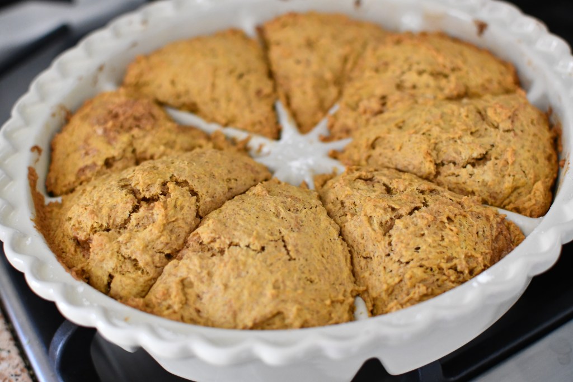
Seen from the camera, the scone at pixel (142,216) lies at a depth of 37 centimeters.
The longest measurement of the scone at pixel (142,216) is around 10 centimeters.
